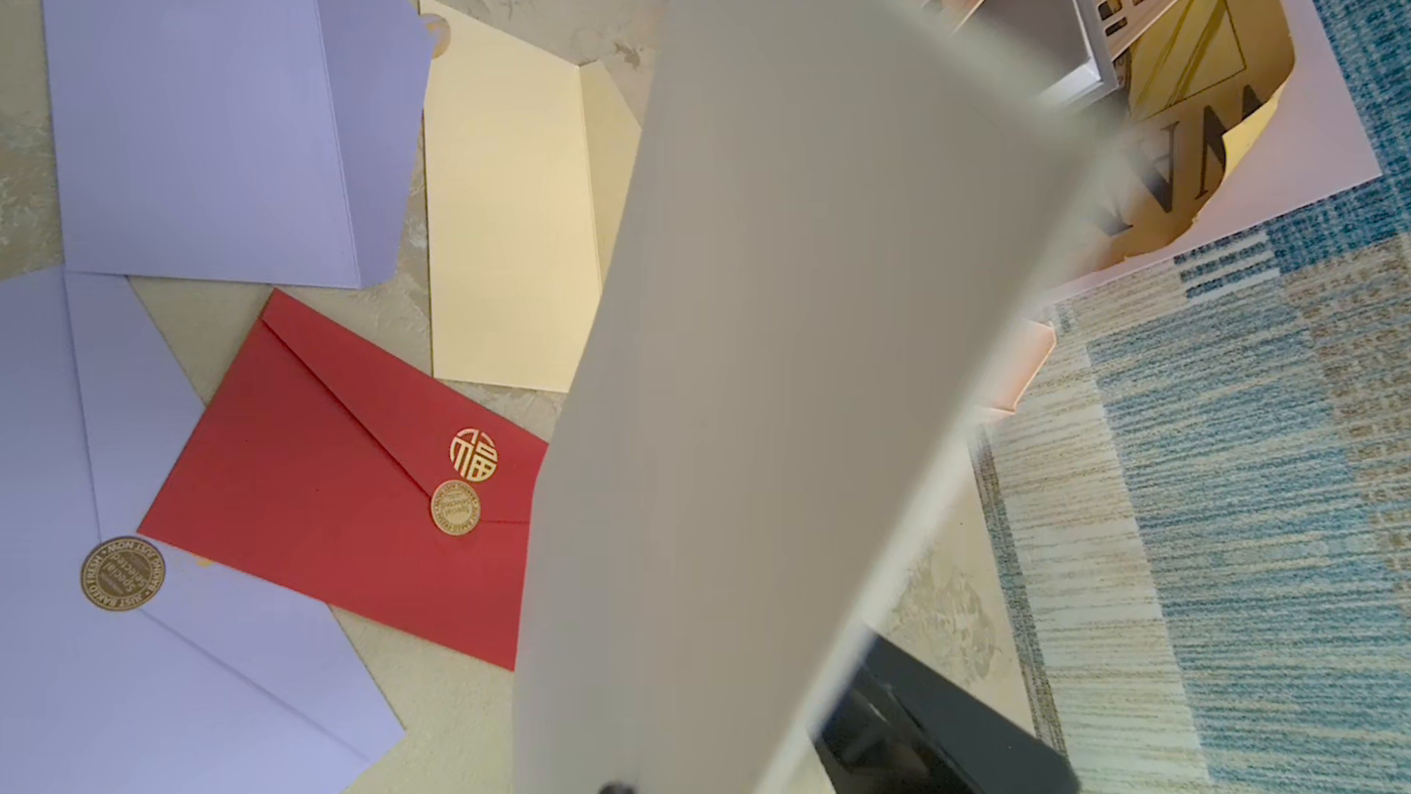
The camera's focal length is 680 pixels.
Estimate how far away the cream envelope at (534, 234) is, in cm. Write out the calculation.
Real size ≈ 21.4 cm
Opposite edges: (529, 44), (539, 388)
Apparent size = √((539 - 529)² + (388 - 44)²) = 344 px
Distance from the camera = focal length × real size / apparent size = 680 × 21.4 / 344 = 42.3 cm
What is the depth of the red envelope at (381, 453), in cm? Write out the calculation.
Real size ≈ 10.7 cm
Opposite edges: (324, 601), (414, 369)
Apparent size = √((414 - 324)² + (601 - 369)²) = 249 px
Distance from the camera = focal length × real size / apparent size = 680 × 10.7 / 249 = 29.2 cm
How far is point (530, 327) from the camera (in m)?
0.378
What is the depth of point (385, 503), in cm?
30.7
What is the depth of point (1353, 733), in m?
0.501
